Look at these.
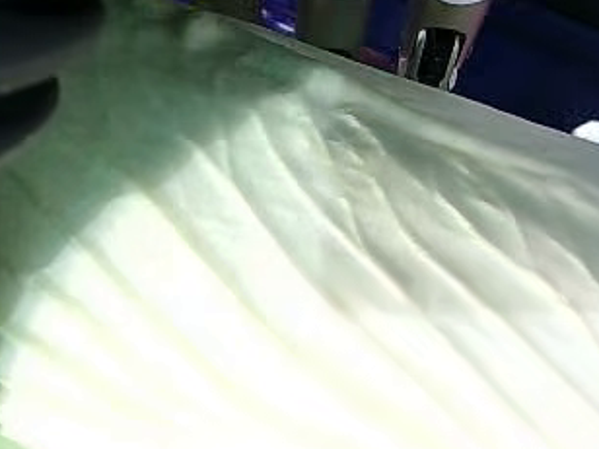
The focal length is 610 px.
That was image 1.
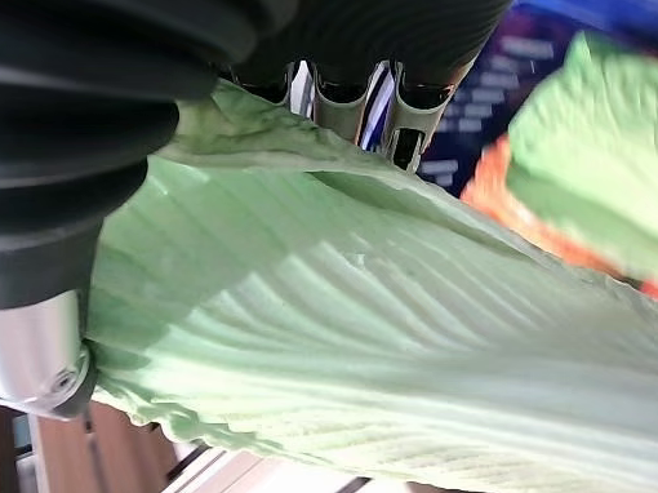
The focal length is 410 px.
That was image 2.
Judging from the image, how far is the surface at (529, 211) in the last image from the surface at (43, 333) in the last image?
38.0 cm
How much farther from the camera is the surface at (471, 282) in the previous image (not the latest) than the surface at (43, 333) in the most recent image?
2.3 cm
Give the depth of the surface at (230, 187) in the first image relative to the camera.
8.9 cm
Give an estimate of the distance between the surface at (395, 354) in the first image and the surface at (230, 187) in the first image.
3.4 cm
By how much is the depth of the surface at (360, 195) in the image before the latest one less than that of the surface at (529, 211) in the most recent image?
28.3 cm
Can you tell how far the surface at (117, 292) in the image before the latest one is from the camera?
8.7 cm
